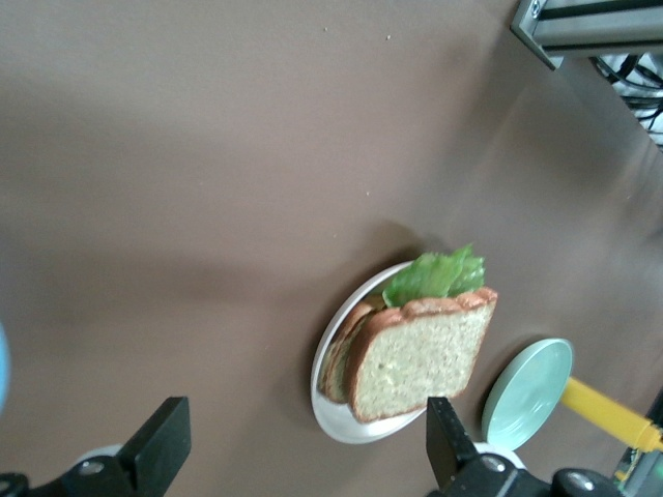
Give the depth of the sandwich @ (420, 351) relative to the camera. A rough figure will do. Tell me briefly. From the lens, the sandwich @ (420, 351) is about 35 centimeters away.
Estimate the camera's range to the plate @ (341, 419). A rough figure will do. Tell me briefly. The plate @ (341, 419) lies at roughly 39 centimeters from the camera.
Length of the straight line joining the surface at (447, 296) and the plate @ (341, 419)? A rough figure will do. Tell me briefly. The Euclidean distance from the surface at (447, 296) to the plate @ (341, 419) measures 16 centimeters.
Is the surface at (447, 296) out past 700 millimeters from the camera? no
